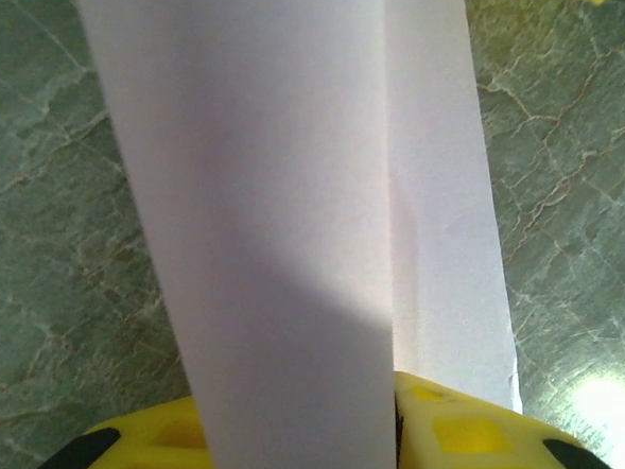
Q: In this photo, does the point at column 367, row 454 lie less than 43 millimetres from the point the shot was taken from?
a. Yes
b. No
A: b.
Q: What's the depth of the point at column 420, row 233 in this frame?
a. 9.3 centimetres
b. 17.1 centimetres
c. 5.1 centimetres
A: a.
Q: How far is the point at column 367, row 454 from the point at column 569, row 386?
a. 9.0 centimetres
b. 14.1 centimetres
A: a.
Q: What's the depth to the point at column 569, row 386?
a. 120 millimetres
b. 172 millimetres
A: a.
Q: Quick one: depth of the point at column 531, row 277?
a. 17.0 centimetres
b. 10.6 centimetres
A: b.
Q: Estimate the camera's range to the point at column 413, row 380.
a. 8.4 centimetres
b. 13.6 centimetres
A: a.
